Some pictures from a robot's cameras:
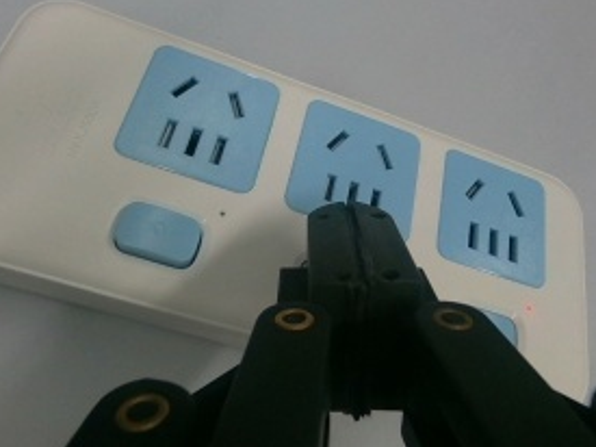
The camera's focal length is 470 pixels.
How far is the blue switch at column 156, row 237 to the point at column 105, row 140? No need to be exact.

27 millimeters.

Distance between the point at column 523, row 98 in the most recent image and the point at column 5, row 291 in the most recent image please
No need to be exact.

198 millimeters.

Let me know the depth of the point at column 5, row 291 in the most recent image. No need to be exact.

120 millimeters.

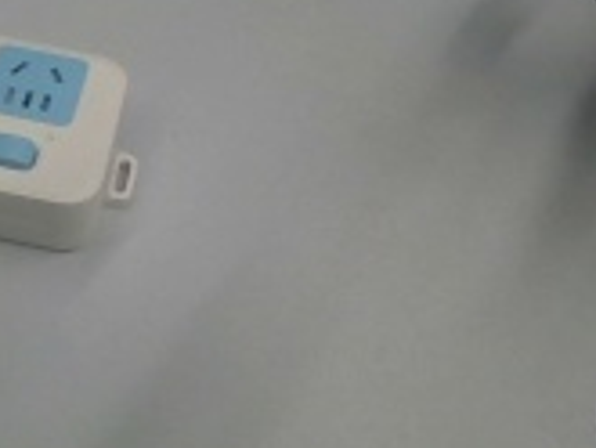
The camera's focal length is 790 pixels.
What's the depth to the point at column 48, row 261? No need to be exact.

259 millimeters.

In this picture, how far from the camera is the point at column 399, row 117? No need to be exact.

349 millimeters.

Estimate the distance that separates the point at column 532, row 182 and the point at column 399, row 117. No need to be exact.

60 millimeters.

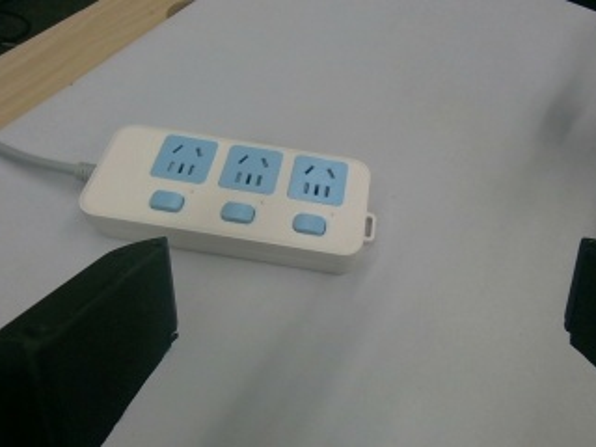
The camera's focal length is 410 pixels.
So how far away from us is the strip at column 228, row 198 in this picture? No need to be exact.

245 millimeters.

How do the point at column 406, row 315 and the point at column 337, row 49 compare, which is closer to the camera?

The point at column 406, row 315.

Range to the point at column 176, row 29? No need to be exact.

369 millimeters.

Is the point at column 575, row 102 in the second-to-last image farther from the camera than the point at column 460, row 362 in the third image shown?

Yes.

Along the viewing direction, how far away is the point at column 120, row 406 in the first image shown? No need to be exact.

58 millimeters.

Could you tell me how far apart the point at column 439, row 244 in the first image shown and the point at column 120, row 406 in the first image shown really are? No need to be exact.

90 millimeters.

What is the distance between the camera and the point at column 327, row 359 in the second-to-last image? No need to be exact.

268 millimeters.

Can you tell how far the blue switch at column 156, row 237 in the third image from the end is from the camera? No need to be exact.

105 millimeters.

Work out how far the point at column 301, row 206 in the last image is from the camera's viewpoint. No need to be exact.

243 millimeters.

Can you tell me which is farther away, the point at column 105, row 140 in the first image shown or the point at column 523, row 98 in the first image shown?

The point at column 523, row 98 in the first image shown.

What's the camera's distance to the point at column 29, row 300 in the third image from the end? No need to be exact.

120 millimeters.

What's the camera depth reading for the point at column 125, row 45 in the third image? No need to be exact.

364 millimeters.

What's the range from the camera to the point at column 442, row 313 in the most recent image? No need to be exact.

241 millimeters.

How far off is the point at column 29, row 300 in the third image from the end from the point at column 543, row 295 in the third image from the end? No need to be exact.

136 millimeters.

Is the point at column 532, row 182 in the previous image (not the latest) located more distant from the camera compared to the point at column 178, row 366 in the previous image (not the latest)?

Yes.

